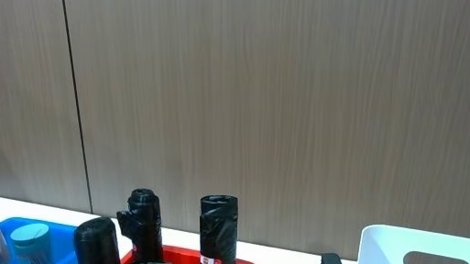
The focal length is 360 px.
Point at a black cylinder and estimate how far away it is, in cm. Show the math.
Position in the image: (219, 211)
Opposite edges: (201, 260), (234, 261)
Apparent size = √((234 - 201)² + (261 - 260)²) = 33 px
Physical size ≈ 4.0 cm
Distance = focal length × physical size / apparent size = 360 × 4.0 / 33 = 43.6 cm
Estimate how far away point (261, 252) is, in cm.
62.5
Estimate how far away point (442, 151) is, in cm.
50.7
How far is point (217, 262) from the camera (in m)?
0.429
